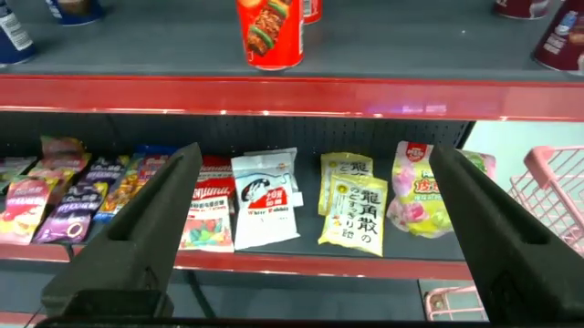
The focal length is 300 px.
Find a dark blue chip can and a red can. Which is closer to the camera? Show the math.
Dark blue chip can: pixel (16, 46), depth ≈ 34.4 cm
Red can: pixel (270, 17), depth ≈ 27.9 cm
Compare the depths: 27.9 < 34.4
Closer: red can
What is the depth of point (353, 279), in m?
0.995
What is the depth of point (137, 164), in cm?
76.8
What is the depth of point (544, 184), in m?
0.488
